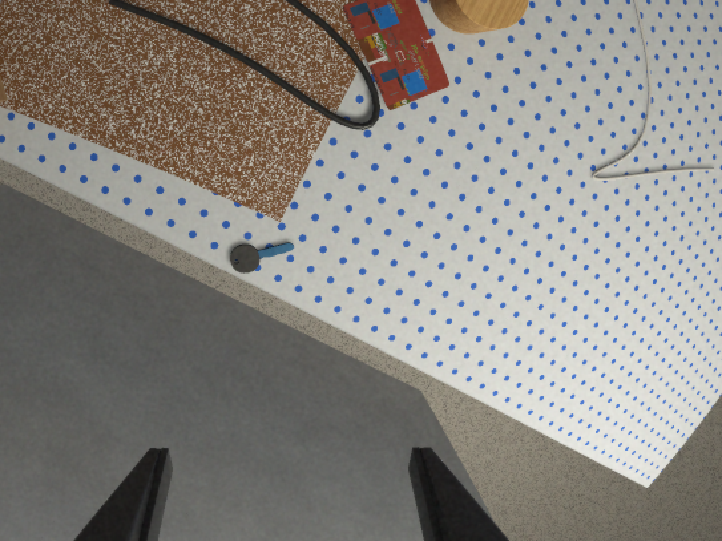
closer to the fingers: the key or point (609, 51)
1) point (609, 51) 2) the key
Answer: 2)
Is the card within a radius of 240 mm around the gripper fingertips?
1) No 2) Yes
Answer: 1)
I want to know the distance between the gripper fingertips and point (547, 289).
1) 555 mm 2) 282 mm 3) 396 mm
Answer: 3)
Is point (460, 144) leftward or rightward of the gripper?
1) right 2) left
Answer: 1)
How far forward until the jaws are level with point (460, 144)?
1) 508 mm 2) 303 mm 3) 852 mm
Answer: 2)
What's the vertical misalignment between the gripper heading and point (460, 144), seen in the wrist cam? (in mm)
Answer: Up by 19 mm
